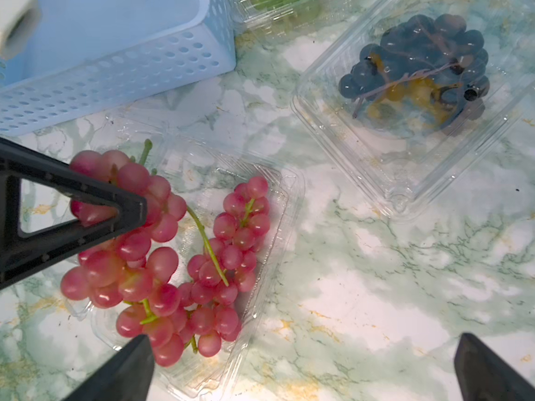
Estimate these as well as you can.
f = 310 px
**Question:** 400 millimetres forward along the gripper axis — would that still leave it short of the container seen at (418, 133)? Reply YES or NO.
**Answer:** NO.

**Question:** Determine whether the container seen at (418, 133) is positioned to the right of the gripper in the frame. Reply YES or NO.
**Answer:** YES.

